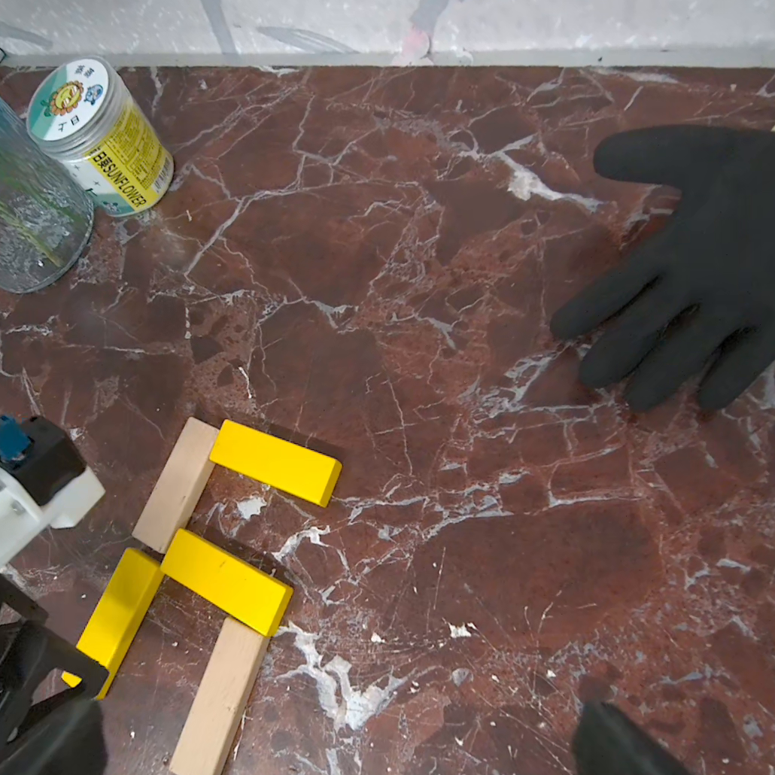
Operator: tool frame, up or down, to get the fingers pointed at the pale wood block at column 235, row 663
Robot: down
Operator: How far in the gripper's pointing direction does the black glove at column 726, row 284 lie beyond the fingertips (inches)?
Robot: 9.2 inches
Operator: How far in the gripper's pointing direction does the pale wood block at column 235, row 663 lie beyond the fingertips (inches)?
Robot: 6.3 inches
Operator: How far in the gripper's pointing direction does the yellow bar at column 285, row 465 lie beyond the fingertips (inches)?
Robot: 9.3 inches
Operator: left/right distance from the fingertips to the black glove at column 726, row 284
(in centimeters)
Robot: right by 22.1 centimeters
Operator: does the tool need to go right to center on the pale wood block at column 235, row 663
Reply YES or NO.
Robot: NO
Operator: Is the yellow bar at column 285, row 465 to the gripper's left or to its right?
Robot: left
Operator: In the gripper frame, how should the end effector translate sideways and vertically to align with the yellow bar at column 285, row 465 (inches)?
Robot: left by 1.5 inches, down by 3.4 inches
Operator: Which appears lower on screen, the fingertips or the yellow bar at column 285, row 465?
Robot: the fingertips
